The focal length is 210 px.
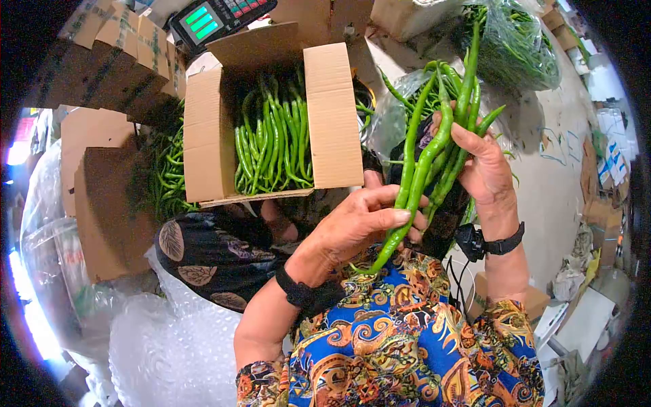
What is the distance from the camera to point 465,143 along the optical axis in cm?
17.6

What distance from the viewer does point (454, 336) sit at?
172 mm

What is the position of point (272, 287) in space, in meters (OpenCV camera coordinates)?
(-0.072, 0.109, 0.261)

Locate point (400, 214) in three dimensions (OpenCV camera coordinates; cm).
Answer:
(8.3, 0.9, 22.2)

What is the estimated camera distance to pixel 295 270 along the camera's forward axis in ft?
0.837

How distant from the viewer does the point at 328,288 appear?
12.60 inches

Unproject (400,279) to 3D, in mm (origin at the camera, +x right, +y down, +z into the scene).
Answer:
(119, 118, 307)

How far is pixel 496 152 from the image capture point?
0.529ft

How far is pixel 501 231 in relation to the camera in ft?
0.668

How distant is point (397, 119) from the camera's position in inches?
19.92

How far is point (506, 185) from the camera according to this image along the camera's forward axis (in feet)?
0.566

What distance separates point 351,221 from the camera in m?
0.231

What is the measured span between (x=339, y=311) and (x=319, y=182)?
0.218 metres
